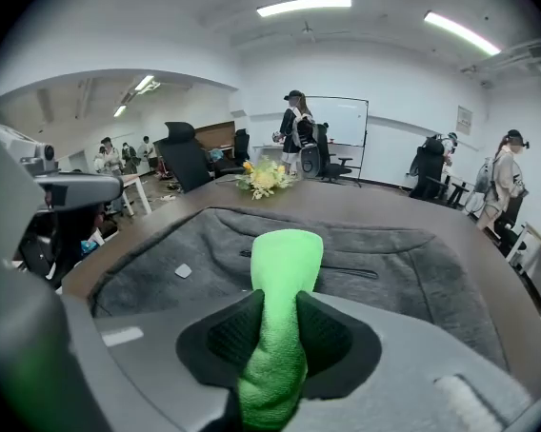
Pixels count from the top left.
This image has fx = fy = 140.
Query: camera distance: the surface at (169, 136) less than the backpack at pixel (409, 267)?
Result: No
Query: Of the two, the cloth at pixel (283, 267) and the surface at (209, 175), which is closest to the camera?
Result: The cloth at pixel (283, 267)
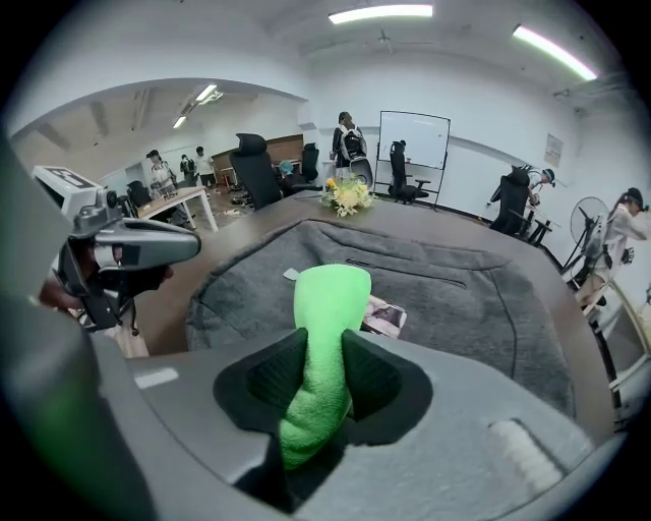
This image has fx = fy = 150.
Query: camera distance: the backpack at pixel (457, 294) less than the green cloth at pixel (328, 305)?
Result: No
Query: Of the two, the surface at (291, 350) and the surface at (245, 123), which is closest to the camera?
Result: The surface at (291, 350)
